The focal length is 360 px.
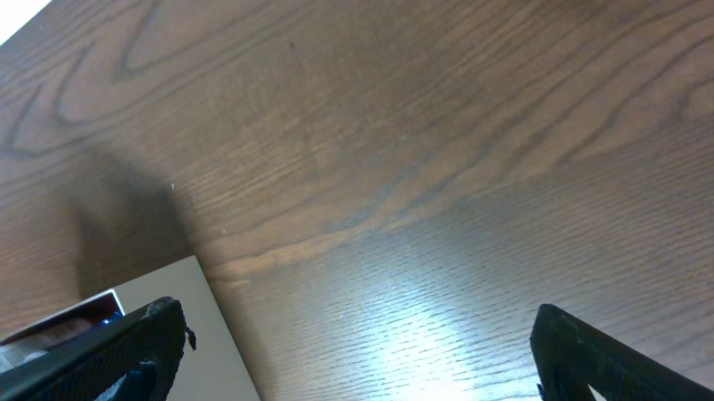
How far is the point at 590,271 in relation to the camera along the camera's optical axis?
264mm

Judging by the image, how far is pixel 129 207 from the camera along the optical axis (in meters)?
0.38

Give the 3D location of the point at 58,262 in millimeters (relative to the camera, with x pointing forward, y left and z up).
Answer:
(429, 353, -76)

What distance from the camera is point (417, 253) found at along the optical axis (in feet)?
0.98

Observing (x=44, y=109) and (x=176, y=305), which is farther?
(x=44, y=109)

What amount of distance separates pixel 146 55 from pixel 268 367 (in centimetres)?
33.1

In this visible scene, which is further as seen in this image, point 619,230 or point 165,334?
point 619,230

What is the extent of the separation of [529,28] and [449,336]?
24.5 centimetres

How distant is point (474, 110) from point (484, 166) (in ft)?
0.14

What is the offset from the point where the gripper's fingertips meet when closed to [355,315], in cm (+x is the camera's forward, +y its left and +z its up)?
(23.0, -0.2, -7.0)

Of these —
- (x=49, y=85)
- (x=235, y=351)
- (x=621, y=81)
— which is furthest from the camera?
(x=49, y=85)

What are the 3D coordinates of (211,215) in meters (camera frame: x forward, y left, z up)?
(0.355, 0.140, -0.017)

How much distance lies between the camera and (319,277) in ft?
1.08

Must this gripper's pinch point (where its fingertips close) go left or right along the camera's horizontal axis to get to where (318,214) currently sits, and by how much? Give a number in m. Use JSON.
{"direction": "left", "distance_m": 0.031}

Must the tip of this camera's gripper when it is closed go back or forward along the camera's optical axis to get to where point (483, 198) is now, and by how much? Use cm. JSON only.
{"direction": "forward", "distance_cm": 18.4}

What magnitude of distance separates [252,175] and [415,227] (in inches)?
6.14

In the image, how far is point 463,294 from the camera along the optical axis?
0.964 ft

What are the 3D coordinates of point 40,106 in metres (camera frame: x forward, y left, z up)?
(0.402, 0.351, 0.104)

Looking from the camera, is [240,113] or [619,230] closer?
[619,230]

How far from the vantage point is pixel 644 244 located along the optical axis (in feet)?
0.83

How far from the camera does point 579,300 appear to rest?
269 millimetres

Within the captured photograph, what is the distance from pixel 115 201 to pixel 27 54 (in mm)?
192

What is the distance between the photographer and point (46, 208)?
422 mm

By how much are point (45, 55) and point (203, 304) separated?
12.72 inches

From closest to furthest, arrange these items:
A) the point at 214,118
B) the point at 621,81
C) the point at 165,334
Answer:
the point at 165,334 → the point at 621,81 → the point at 214,118

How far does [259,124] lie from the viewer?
0.33 metres

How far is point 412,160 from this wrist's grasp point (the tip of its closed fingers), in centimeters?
21.2
